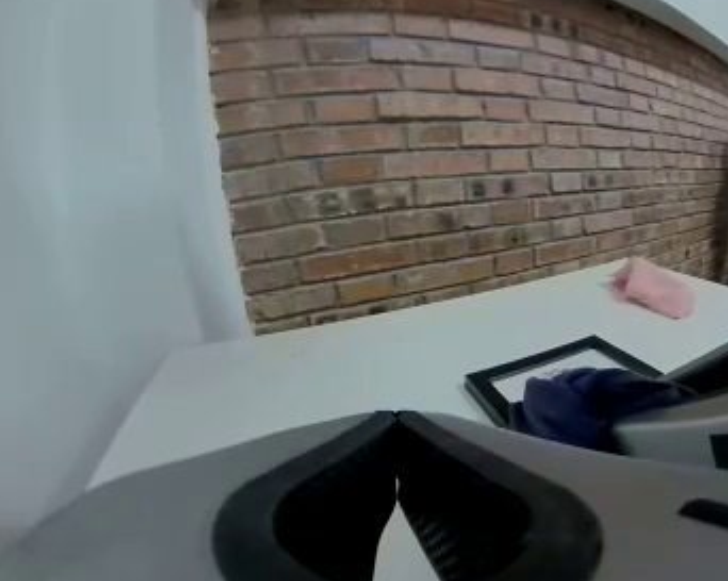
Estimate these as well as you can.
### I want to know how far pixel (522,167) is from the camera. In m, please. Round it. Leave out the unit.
0.65

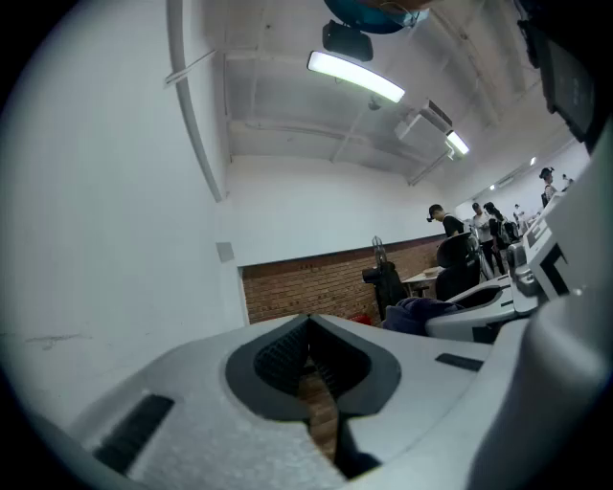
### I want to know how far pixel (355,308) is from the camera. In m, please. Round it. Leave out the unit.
1.83

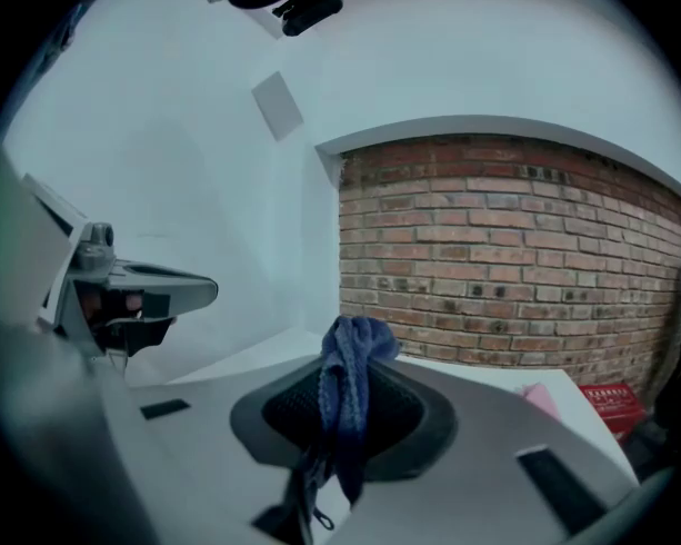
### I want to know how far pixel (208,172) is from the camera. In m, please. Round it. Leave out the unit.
0.37

